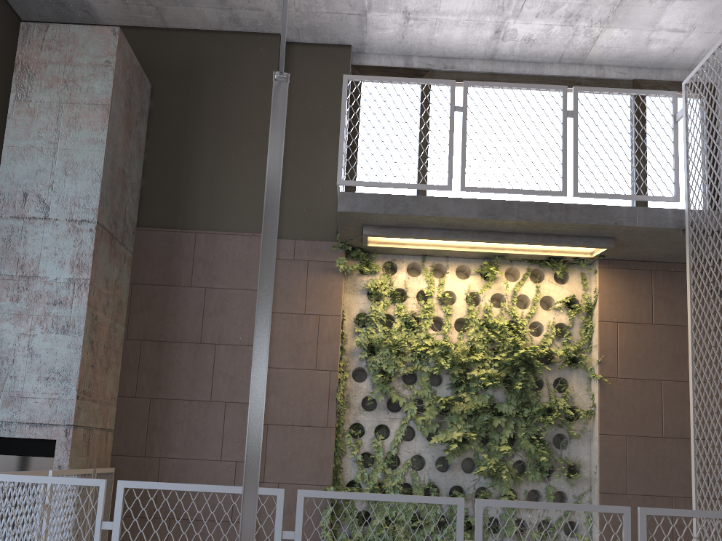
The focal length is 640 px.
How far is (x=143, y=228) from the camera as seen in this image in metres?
5.83

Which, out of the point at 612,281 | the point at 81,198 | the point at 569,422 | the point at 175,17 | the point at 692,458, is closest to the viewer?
the point at 692,458

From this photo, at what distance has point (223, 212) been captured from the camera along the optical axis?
590cm

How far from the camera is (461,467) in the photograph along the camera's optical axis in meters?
5.49

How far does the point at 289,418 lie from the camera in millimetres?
5471

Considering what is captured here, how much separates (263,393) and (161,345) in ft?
11.3

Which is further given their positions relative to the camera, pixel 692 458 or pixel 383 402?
pixel 383 402

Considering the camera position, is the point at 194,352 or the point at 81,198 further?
the point at 194,352

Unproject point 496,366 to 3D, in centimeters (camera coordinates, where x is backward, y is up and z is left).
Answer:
(-569, -86, -122)

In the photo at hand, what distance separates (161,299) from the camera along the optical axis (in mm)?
5642

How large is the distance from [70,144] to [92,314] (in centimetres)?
136

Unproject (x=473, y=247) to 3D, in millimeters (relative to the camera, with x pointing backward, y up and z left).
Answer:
(-5723, 195, -992)

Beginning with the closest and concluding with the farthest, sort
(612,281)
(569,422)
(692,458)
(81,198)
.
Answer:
(692,458) < (81,198) < (569,422) < (612,281)

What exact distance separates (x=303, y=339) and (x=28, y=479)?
2.72 metres

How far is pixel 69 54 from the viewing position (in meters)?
5.40

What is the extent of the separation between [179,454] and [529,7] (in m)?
4.89

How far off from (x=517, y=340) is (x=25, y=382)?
13.3ft

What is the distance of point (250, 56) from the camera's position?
6.35 m

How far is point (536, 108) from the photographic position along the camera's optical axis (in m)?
6.52

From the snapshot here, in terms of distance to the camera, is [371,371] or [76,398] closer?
[76,398]

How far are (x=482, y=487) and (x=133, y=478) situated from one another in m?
3.07

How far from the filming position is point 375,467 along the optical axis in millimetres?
5482

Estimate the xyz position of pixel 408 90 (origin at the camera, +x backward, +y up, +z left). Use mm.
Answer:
(-6559, 1735, -465)
